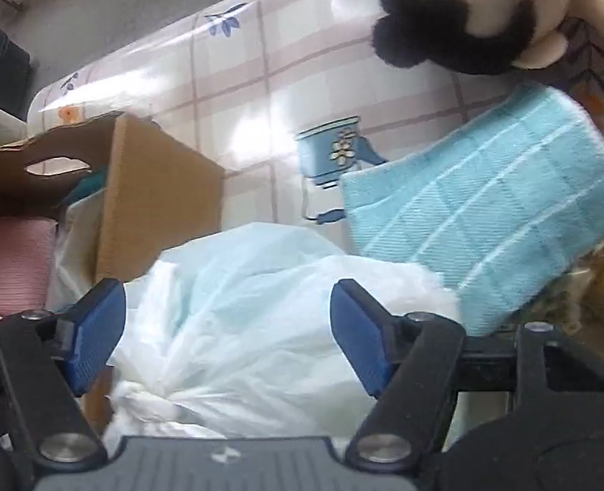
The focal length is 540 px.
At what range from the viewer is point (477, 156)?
0.283 metres

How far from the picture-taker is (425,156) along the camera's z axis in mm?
321

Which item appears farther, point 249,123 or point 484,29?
point 249,123

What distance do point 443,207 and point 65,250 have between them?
0.310 meters

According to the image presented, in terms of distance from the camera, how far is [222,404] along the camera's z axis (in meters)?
0.223

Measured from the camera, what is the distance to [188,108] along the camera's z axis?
18.63 inches

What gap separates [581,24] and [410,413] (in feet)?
1.169

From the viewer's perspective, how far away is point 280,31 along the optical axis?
17.27 inches

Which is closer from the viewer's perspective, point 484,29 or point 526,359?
point 526,359

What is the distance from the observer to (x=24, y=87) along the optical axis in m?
1.270

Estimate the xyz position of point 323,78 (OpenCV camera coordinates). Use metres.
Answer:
(0.019, -0.130, 0.409)

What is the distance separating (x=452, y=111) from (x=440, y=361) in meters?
0.299

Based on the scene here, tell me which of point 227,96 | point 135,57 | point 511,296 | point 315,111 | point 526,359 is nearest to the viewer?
point 526,359

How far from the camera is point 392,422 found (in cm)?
7.5

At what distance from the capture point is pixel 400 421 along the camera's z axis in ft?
0.249

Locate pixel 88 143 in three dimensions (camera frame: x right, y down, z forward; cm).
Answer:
(-16.1, -7.5, 37.9)

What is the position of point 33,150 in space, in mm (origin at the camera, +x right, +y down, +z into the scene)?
(-220, -75, 398)

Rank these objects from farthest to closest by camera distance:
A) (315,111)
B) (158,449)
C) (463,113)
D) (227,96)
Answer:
(227,96) > (315,111) > (463,113) > (158,449)

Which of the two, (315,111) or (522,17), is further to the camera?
(315,111)

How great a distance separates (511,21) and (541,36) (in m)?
0.024

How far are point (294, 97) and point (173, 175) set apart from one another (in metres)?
0.119

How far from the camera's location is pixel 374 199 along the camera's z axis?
333 mm

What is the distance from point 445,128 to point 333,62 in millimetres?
110
